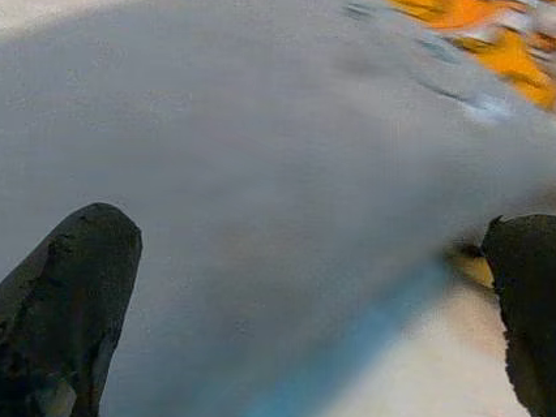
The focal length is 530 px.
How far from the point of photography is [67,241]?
0.081 metres

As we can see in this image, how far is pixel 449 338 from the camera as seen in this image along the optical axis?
288 millimetres

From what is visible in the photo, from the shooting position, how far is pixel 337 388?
271 millimetres

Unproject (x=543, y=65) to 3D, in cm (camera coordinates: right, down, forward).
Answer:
(23.6, -12.7, 46.8)

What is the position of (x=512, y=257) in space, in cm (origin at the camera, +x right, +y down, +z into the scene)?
(4.1, 0.9, 9.3)

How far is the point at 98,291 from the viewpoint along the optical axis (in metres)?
0.079

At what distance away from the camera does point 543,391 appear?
82 mm

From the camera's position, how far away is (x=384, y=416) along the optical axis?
0.265 m

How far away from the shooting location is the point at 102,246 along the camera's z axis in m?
0.085

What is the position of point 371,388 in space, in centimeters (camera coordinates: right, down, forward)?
(4.7, 9.1, 27.3)

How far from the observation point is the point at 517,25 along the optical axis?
53.6cm

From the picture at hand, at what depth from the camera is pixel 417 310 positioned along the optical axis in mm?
294

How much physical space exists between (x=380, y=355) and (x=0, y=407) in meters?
0.246
